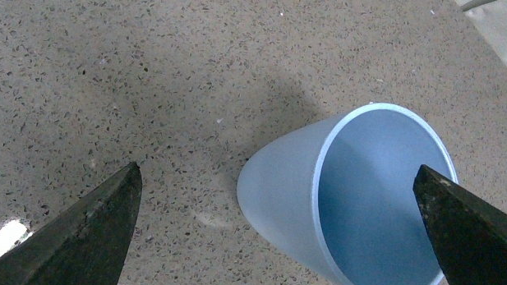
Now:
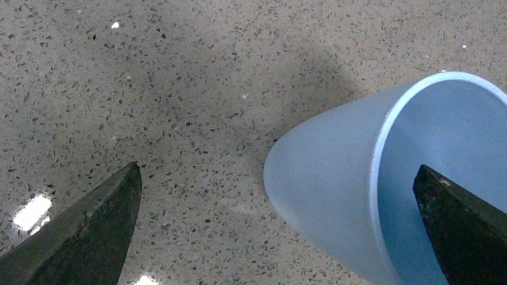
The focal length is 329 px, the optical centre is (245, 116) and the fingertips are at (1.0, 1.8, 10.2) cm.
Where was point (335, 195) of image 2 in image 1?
[291, 208]
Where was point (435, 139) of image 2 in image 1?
[378, 154]
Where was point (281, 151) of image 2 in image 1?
[251, 169]
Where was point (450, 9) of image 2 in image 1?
[400, 38]
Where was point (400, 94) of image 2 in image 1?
[336, 122]
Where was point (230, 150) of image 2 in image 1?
[207, 169]
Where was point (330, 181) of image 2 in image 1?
[287, 196]
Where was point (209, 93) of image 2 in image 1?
[187, 118]
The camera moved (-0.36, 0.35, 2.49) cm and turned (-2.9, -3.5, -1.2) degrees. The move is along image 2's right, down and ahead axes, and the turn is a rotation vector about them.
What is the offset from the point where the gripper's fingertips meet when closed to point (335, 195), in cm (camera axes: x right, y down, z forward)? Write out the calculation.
Same point in image 1: (291, 208)
Lens distortion: small
With the camera's turn undone = (291, 208) rotated by (2.9, 3.5, 1.2) degrees = (309, 192)
Disparity in x = 309 - 335 = -26 px
Pixels from centre = 309 - 245 = 64 px
Depth = (focal length × move right - pixels from centre × move ahead) / disparity = (329 × (-0.36) - 64 × 2.49) / (-26) = (-118.44 - 159.36) / (-26) = -277.8 / (-26) = 10.7 cm
Right of the camera = (x - centre x) × depth / focal length = (335 - 245) × 10.7 / 329 = 2.9 cm
Down from the camera = (y - centre y) × depth / focal length = (195 - 116) × 10.7 / 329 = 2.6 cm
Offset = (right, down, depth) - fingertips = (2.9, 2.6, 10.7) - (1.0, 1.8, 10.2) = (1.9, 0.8, 0.5) cm
Between the fingers? yes
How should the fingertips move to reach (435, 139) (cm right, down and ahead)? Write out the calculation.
Same point in image 1: (378, 154)
Lens distortion: small
With the camera's turn undone = (378, 154) rotated by (2.9, 3.5, 1.2) degrees = (401, 141)
Disparity in x = 401 - 435 = -34 px
Pixels from centre = 401 - 245 = 156 px
Depth = (focal length × move right - pixels from centre × move ahead) / disparity = (329 × (-0.36) - 156 × 2.49) / (-34) = (-118.44 - 388.44) / (-34) = -506.88 / (-34) = 14.9 cm
Right of the camera = (x - centre x) × depth / focal length = (435 - 245) × 14.9 / 329 = 8.6 cm
Down from the camera = (y - centre y) × depth / focal length = (139 - 116) × 14.9 / 329 = 1.0 cm
Offset = (right, down, depth) - fingertips = (8.6, 1.0, 14.9) - (1.0, 1.8, 10.2) = (7.6, -0.8, 4.7) cm
Between the fingers? no
